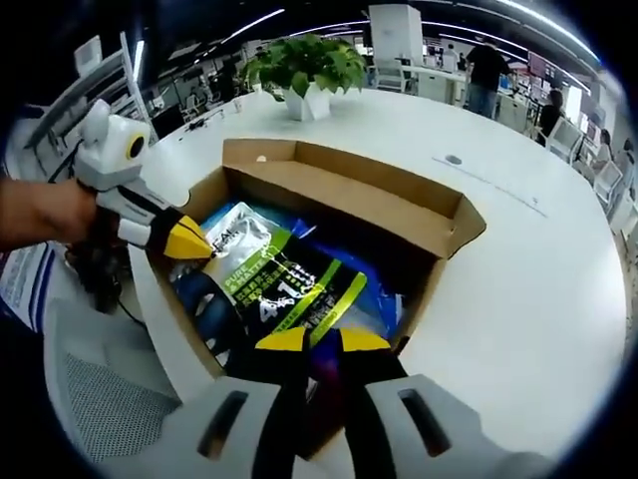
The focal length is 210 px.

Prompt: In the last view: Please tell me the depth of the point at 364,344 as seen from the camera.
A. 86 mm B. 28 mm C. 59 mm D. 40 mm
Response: A.

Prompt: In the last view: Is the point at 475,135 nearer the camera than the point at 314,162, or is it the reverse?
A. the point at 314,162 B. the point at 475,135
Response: A.

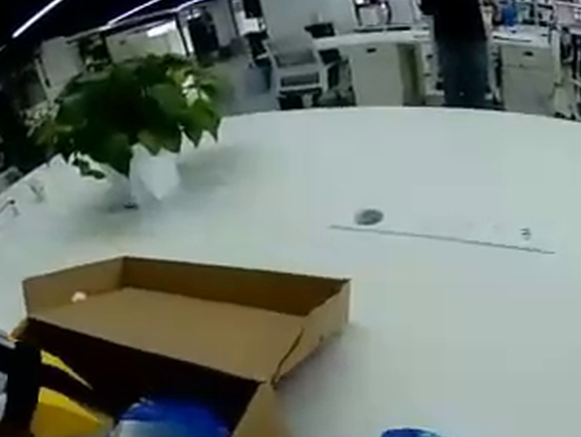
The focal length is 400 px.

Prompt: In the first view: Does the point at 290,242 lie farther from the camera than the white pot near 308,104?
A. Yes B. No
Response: B.

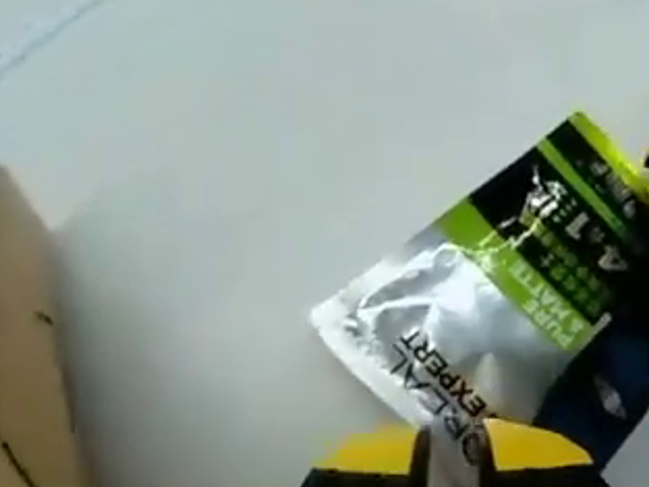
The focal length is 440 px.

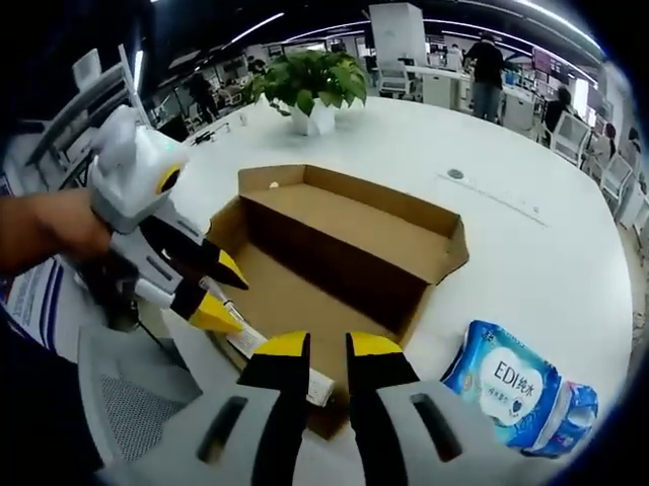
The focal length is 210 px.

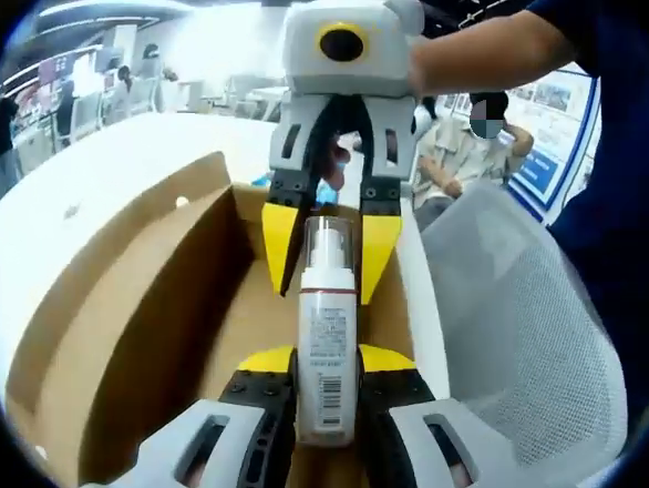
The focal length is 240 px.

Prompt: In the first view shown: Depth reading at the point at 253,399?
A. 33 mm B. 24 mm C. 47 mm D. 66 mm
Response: C.

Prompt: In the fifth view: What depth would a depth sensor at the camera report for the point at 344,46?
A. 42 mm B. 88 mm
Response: B.

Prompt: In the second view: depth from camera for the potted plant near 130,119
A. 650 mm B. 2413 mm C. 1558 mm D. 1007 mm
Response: A.

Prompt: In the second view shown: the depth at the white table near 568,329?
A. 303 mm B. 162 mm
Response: A.

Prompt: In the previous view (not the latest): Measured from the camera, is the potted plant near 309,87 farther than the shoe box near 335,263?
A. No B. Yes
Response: B.

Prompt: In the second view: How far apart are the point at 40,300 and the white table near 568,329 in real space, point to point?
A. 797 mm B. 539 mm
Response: B.

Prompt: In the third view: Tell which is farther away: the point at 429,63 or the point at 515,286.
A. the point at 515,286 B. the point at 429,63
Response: B.

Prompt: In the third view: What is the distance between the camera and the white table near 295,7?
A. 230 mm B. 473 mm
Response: A.

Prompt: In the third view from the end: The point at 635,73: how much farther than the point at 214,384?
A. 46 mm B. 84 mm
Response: A.

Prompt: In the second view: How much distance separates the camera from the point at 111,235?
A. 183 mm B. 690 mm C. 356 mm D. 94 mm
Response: B.

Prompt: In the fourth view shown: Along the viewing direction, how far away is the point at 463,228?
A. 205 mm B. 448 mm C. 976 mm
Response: A.

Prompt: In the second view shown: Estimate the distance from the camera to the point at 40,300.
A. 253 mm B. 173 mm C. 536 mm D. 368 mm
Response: D.

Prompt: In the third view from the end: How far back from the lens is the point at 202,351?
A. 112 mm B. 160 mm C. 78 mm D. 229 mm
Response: B.

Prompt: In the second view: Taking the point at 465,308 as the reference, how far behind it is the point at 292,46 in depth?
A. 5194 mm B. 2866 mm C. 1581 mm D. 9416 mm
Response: B.

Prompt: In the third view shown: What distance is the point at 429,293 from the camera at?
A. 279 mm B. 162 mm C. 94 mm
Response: B.

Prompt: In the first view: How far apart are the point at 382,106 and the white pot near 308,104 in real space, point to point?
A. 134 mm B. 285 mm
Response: B.

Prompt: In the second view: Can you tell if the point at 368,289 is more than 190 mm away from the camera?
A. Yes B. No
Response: A.

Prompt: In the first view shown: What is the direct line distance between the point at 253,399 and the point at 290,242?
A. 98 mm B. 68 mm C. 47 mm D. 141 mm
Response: D.

